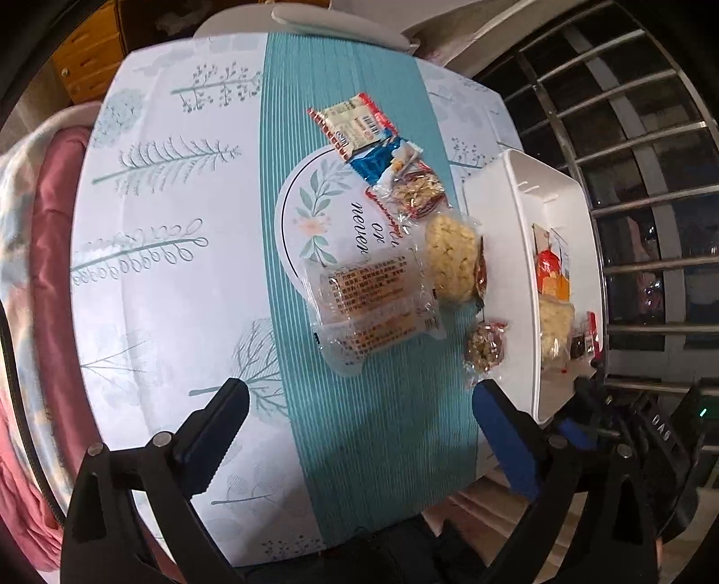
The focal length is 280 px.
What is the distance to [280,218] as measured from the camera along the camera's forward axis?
0.773 feet

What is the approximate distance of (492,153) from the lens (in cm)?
35.6

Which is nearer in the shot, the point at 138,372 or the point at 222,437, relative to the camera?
the point at 222,437

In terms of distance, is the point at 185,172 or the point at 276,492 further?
the point at 276,492

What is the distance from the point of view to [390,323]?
0.228 meters

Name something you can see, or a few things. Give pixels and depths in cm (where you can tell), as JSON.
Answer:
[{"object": "clear packet", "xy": [373, 310]}, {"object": "cream packet", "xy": [355, 124], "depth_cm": 25.0}]

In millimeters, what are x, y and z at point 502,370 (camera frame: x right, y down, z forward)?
(175, 79, 296)

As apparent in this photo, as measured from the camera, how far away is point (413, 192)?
0.256 meters

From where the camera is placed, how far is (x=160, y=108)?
0.593 feet

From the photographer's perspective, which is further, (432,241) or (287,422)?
(432,241)

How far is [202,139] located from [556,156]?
654mm

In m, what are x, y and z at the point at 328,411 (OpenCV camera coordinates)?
(-0.028, 0.101, 0.249)

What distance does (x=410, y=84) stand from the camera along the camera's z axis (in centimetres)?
30.1

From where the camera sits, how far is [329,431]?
0.249m

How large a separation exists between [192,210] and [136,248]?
63mm

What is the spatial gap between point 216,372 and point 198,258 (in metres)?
0.100

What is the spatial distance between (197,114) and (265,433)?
0.326 m

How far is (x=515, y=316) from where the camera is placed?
0.271 m
